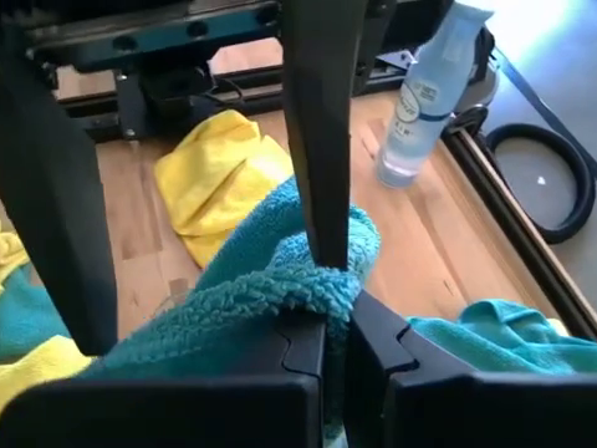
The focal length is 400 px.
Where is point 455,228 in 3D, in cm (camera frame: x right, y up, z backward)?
(20.0, -0.6, -51.6)

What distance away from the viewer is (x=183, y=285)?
444 mm

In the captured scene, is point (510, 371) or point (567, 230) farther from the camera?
point (567, 230)

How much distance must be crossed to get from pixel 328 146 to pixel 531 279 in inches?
18.71

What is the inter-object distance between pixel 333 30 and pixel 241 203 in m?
0.389

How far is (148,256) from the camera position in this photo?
1.507ft

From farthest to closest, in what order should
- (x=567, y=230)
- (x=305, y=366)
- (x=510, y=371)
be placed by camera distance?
1. (x=567, y=230)
2. (x=510, y=371)
3. (x=305, y=366)

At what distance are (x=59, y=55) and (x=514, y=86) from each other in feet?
7.530

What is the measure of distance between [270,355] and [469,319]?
41.1cm

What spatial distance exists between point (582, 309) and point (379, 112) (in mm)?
370

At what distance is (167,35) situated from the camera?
10.9 cm

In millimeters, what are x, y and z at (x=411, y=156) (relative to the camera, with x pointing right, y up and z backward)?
(132, 79, -476)

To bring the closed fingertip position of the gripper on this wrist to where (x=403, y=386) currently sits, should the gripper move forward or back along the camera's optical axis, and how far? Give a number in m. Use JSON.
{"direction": "back", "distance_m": 0.055}

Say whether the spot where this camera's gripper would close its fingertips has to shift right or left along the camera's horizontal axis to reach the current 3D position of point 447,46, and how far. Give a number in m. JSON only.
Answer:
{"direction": "right", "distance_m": 0.128}

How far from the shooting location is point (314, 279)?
91mm

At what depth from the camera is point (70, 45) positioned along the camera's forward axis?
103 mm

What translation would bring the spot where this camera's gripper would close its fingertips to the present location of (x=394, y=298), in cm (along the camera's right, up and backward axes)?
(10.1, -6.5, -34.9)

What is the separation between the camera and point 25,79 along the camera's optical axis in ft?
0.314

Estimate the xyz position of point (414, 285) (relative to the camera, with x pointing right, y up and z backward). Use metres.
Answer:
(0.134, -0.071, -0.468)

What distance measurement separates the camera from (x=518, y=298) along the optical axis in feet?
1.540

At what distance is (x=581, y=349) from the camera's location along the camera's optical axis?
38.0cm

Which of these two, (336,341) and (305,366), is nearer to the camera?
(305,366)

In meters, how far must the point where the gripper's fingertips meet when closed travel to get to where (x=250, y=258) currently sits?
0.038

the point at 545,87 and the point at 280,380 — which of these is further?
the point at 545,87

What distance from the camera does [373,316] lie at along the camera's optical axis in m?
0.079

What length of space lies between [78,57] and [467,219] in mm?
503

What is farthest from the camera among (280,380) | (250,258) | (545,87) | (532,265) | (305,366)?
(545,87)
